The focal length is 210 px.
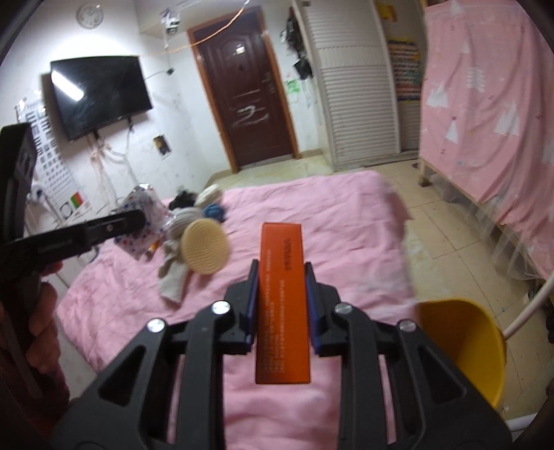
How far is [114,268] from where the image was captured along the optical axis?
0.292 metres

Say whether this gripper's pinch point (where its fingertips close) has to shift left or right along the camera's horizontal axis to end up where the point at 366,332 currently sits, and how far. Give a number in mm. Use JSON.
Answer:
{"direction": "right", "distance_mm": 29}

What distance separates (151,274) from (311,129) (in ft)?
8.173

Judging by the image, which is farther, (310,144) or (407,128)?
(310,144)

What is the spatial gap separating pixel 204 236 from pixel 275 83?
2421 millimetres

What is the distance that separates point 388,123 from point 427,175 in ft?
2.219

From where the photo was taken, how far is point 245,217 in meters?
0.325

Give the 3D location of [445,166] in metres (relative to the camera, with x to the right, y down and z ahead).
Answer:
(1.122, -0.354, 1.107)

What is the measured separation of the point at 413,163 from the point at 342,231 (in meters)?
2.153

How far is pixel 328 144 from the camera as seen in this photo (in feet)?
6.347

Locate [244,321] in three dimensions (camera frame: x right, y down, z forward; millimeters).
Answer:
(-13, 39, 72)

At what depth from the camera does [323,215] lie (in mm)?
273

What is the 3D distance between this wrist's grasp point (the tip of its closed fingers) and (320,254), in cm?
10.5

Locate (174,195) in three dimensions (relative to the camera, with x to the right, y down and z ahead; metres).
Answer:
(-0.963, -0.208, 1.753)

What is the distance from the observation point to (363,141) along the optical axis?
187.5 cm

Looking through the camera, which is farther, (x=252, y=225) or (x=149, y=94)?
(x=149, y=94)

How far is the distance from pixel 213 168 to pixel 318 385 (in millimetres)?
2814

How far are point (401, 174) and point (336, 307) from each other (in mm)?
2048

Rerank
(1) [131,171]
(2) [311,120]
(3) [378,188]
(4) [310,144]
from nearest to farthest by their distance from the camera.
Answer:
(3) [378,188] → (1) [131,171] → (2) [311,120] → (4) [310,144]

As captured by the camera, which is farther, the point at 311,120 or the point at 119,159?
the point at 311,120

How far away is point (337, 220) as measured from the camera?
256mm

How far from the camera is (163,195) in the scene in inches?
63.00

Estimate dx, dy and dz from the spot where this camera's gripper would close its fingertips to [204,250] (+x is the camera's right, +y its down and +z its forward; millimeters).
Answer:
(-96, 3, 120)

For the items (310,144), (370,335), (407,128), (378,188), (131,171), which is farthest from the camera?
(310,144)

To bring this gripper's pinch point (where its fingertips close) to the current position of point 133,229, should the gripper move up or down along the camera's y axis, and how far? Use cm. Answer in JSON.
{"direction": "up", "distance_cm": 2.7}

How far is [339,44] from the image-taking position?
1.343 meters

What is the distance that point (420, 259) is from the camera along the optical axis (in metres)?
0.995
